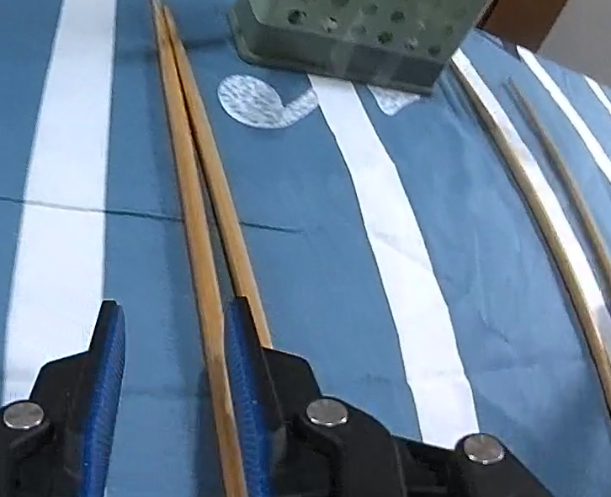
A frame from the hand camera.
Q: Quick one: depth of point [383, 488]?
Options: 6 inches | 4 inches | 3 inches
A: 3 inches
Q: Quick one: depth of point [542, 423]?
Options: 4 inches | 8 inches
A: 8 inches
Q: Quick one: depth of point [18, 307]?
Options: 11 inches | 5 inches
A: 5 inches
